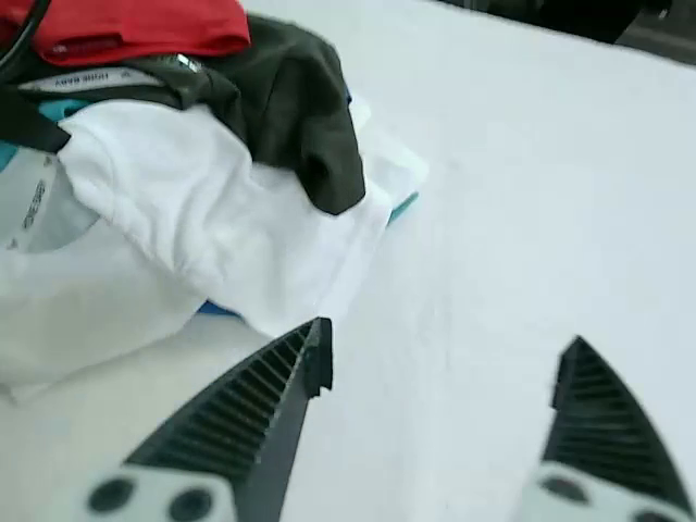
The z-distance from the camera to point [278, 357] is 0.114 m.
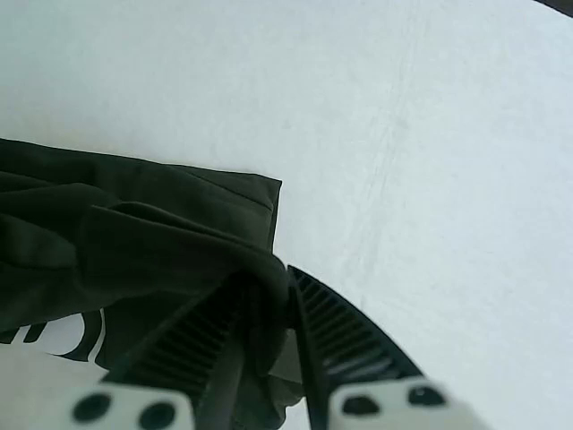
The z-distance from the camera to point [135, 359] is 0.087 m.
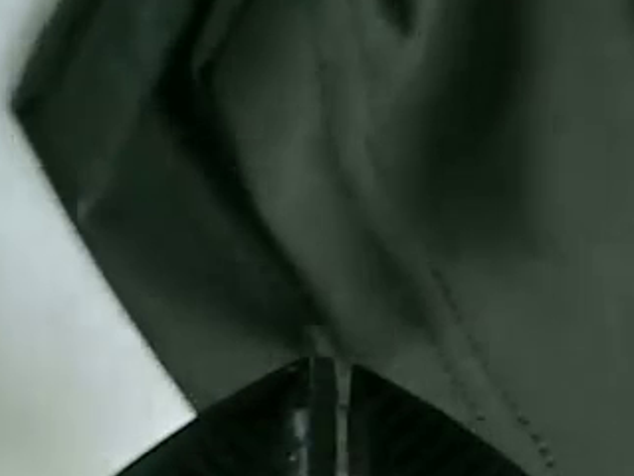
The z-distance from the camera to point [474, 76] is 0.128 m.
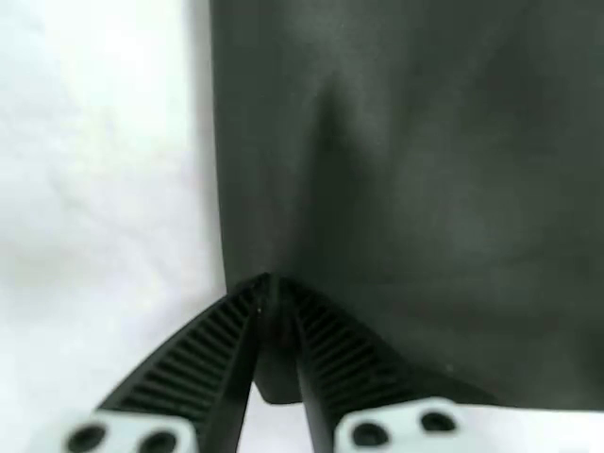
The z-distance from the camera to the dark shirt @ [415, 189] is 0.125 m.
